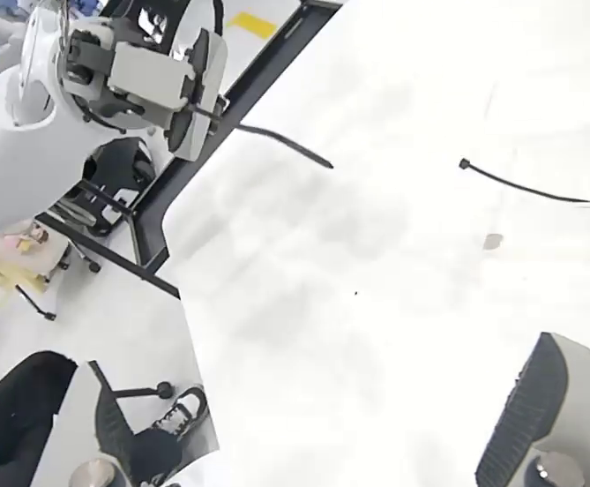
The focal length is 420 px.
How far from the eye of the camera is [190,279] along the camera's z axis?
473 millimetres

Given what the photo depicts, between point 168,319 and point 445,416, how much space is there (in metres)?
1.33

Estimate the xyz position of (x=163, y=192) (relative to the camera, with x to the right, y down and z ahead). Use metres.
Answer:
(-0.336, -0.127, 1.136)

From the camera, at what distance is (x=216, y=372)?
363 millimetres

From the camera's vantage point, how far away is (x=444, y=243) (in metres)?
0.28

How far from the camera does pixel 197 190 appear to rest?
57.9 cm

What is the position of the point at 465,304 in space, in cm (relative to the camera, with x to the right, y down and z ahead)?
(9.9, 3.5, 24.3)

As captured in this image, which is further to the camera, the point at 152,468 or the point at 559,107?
the point at 152,468

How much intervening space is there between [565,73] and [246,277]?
0.978 feet

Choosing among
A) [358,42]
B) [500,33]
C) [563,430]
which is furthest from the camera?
[358,42]

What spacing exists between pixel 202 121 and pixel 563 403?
20.8cm

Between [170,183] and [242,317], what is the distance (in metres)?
0.83

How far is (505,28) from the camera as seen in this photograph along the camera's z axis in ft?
1.13

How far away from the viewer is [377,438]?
233mm

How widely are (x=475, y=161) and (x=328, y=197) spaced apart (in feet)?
0.44

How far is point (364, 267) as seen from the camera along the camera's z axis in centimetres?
31.4

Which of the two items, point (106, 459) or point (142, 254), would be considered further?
point (142, 254)

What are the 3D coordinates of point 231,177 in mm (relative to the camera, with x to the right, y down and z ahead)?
(-77, -78, 529)

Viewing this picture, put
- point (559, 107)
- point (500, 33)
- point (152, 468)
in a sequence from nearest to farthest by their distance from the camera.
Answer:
point (559, 107)
point (500, 33)
point (152, 468)

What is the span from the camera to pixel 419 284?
273mm

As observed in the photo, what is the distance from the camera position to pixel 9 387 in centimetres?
87.6

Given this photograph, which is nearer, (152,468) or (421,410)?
(421,410)

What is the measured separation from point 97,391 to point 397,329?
0.20 m
